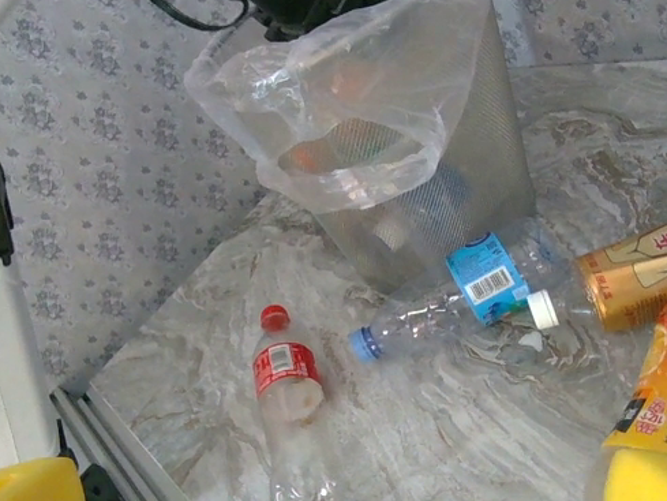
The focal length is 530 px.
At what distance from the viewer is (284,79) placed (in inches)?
13.72

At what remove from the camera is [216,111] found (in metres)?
0.43

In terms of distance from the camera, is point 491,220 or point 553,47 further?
point 553,47

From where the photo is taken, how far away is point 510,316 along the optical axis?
1.575 feet

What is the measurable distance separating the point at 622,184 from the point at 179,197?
0.61 m

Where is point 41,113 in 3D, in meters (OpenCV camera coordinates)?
(-0.378, -0.176, 0.698)

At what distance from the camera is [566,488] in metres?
0.36

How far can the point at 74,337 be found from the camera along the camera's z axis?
2.546 feet

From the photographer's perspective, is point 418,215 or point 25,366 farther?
point 418,215

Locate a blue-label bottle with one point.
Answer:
(480, 284)

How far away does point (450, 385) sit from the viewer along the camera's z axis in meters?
0.46

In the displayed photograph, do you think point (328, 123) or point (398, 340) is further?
point (398, 340)

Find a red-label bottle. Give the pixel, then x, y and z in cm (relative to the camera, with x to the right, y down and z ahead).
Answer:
(284,376), at (-4.4, 11.4, 47.8)

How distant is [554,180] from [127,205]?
0.58 metres

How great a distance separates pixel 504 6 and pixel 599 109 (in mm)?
203

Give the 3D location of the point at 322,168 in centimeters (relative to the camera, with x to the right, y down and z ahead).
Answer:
(-0.9, -6.4, 42.5)

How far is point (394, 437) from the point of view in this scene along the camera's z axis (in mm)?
449

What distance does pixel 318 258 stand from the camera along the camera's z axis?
26.87 inches

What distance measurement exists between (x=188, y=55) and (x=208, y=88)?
0.45 metres
